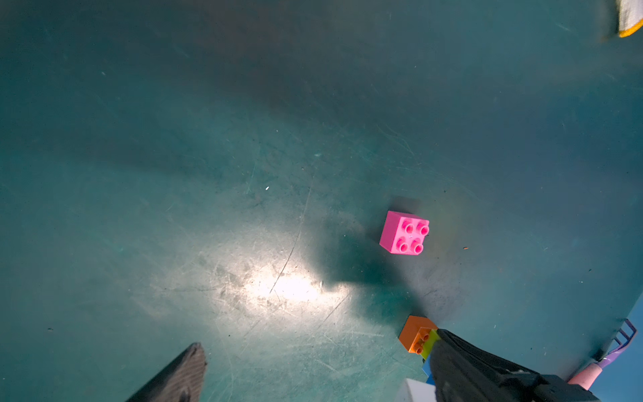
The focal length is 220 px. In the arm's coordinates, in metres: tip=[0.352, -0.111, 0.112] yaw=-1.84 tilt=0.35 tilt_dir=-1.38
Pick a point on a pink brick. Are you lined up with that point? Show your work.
Pink brick: at (405, 232)
Spot straight below the gripper: (281, 237)
Error right in the image ~ 0.102 m
Error up in the image ~ -0.002 m
Image right, in the arm's axes = (cos(yaw), sin(yaw)) = (cos(-1.84), sin(-1.84)) = (-0.266, -0.964)
Image up, in the arm's axes = (-sin(yaw), cos(yaw)) = (0.964, -0.266)
Move = error right * image right + error up * image up = 0.102 * (-0.266, -0.964) + (-0.002) * (0.964, -0.266) = (-0.029, -0.098) m
Target = tip + move = (0.352, -0.111) + (-0.029, -0.098) = (0.323, -0.209) m
Length of the move = sqrt((-0.029)**2 + (-0.098)**2) = 0.102 m
Lined up (within 0.02 m)? 0.102 >= 0.02, so no
